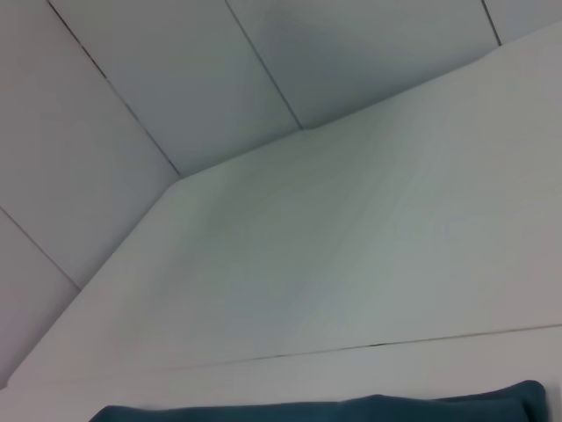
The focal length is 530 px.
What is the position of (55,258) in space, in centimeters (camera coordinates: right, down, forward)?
(-44.2, 8.8, 103.0)

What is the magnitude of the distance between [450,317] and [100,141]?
2.969 ft

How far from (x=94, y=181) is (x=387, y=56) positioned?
64.3 cm

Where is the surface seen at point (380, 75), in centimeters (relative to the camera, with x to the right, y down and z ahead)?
(16.8, -24.4, 94.7)

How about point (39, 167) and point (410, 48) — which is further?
point (39, 167)

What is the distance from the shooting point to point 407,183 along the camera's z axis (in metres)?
0.673

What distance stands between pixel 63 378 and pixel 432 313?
22.45 inches

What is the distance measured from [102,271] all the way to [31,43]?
46.7 cm

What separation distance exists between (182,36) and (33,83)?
0.993 feet

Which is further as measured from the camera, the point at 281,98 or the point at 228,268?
the point at 281,98

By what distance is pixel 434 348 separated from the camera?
0.436 meters

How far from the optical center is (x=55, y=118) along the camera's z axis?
1070mm

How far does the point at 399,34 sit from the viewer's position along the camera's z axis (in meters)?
0.894

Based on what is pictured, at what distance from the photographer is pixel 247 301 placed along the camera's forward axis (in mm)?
660

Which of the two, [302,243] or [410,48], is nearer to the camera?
[302,243]

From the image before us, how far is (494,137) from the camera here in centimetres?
64.4

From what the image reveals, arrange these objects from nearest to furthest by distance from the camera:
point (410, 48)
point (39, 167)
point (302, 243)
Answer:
point (302, 243), point (410, 48), point (39, 167)

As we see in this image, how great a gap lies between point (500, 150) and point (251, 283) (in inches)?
13.45

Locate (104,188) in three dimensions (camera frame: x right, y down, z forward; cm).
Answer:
(-38.6, -5.2, 113.6)

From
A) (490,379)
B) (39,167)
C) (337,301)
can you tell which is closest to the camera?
(490,379)

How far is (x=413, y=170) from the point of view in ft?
2.261

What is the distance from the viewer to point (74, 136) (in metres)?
1.097

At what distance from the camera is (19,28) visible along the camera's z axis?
1.036 metres
